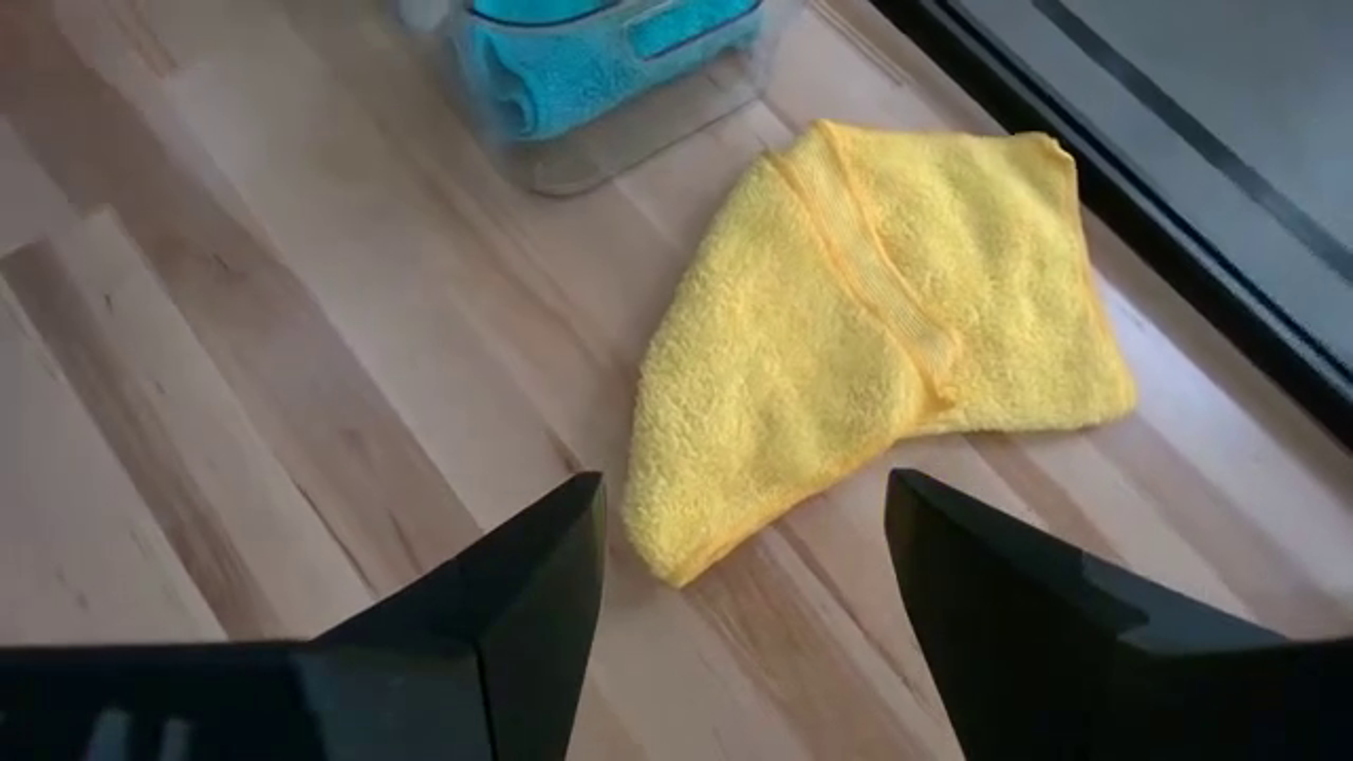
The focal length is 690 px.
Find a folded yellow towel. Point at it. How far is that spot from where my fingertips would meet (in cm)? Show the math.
Where the fingertips would meet: at (754, 500), depth ≈ 10.9 cm
Folded yellow towel: at (888, 337), depth ≈ 28.4 cm
Ahead = object depth - fingertip depth = 28.4 - 10.9 = 17.5 cm
Right of the fingertips ≈ 7.3 cm
Down from the fingertips ≈ -3.8 cm
Distance = √(ahead² + right² + down²) = √(17.5² + 7.3² + (-3.8)²) = 19.3 cm
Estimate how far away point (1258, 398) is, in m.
0.320
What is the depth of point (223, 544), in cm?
24.3
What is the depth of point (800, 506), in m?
0.274
